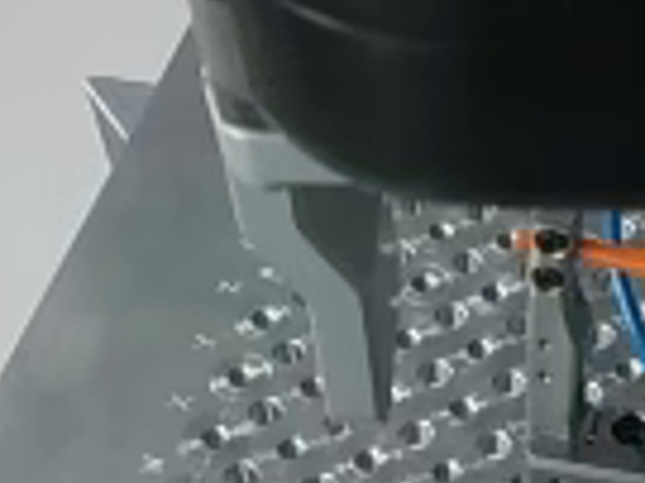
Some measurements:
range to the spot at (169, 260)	41.9cm
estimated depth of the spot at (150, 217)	43.1cm
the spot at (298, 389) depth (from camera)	38.2cm
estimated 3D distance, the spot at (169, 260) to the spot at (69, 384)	4.8cm
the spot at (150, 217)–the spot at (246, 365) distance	6.4cm
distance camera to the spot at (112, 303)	41.0cm
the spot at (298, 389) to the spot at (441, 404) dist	3.8cm
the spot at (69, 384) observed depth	39.2cm
